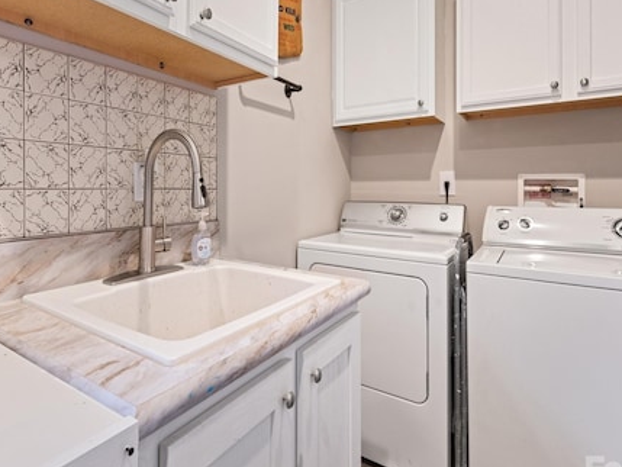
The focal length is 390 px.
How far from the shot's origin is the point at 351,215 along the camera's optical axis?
95.6 inches

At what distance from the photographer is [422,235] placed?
2.21 m

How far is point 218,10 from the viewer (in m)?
1.00

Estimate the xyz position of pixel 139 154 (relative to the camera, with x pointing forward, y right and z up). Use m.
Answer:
(1.17, -0.55, 0.26)

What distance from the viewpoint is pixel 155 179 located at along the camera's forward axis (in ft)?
4.05

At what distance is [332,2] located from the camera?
2.22 m

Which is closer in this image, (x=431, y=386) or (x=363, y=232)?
(x=431, y=386)

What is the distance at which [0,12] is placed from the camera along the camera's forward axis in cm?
79

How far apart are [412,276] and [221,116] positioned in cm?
104

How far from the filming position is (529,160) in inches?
84.4

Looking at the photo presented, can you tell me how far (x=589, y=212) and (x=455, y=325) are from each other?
0.80 m

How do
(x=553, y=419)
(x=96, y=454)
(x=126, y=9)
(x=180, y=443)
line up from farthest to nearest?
1. (x=553, y=419)
2. (x=126, y=9)
3. (x=180, y=443)
4. (x=96, y=454)

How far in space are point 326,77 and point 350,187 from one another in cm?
75

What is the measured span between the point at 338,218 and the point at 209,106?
49.6 inches

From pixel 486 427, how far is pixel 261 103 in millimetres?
1609

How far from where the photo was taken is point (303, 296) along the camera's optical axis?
98 cm

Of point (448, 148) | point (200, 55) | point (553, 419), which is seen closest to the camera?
point (200, 55)

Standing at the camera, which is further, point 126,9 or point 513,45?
point 513,45

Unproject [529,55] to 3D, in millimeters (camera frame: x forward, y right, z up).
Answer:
(1822, 993, 828)

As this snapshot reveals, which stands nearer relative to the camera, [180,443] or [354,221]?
[180,443]

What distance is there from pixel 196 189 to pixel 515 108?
64.2 inches

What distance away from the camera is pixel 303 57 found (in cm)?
204

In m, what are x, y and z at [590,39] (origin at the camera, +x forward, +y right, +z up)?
(1.70, 1.17, 0.83)
